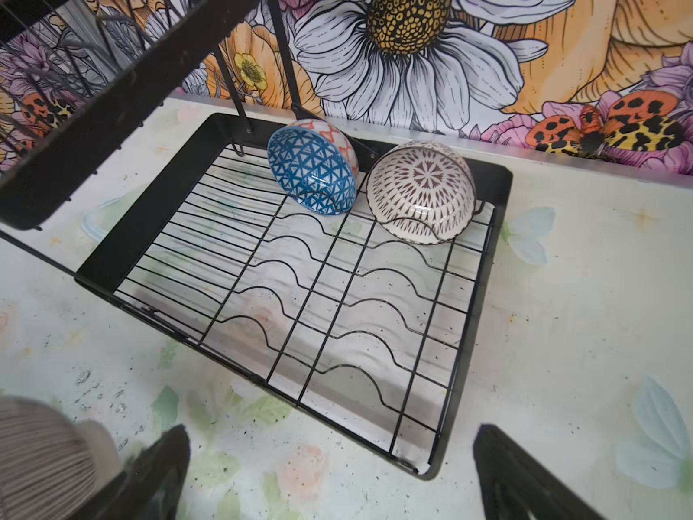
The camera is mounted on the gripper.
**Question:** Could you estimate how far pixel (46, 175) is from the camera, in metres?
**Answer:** 0.111

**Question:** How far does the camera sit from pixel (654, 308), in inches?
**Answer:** 11.7

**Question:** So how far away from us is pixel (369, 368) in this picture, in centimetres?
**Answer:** 29.4

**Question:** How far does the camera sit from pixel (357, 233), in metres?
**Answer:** 0.359

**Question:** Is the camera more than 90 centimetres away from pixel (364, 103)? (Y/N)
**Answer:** N.

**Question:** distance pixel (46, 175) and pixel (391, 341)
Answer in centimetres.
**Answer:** 27.6

